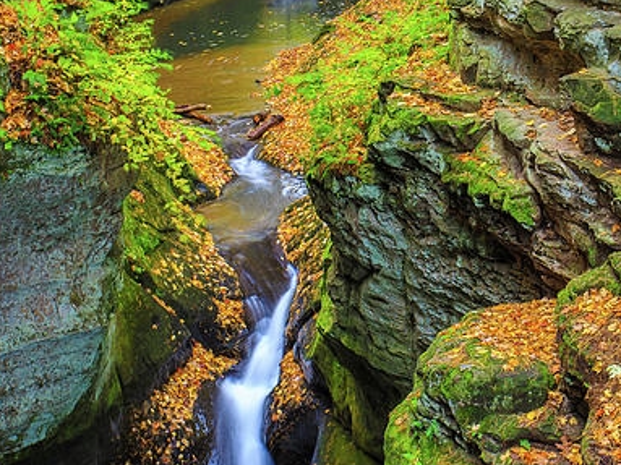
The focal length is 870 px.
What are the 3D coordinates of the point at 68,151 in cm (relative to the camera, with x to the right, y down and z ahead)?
(-278, -96, 1049)

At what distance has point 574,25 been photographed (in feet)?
30.4

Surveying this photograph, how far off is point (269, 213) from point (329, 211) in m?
4.78

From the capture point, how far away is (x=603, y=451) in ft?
21.4

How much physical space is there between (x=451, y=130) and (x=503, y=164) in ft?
2.99

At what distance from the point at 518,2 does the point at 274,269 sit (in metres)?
6.82

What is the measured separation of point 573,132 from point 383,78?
3.16 meters

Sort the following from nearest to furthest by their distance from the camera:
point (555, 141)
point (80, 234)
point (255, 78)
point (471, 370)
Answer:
1. point (471, 370)
2. point (555, 141)
3. point (80, 234)
4. point (255, 78)

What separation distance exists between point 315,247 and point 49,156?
18.8 ft

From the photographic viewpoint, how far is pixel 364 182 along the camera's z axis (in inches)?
439

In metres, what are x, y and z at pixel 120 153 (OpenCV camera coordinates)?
(-2.38, -1.02, 11.38)

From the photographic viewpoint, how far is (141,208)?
570 inches

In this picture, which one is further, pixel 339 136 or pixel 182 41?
pixel 182 41

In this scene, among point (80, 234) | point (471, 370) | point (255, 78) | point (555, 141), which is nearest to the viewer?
point (471, 370)

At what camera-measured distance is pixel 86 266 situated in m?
11.4

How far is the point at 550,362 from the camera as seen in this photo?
786 cm

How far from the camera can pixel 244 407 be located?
13.8 metres

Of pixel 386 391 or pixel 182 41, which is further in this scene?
pixel 182 41

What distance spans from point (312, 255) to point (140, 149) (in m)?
5.03

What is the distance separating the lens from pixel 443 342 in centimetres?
870

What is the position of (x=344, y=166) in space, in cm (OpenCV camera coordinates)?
(46, -87, 1135)

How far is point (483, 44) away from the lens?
428 inches

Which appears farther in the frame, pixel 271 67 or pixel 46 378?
pixel 271 67
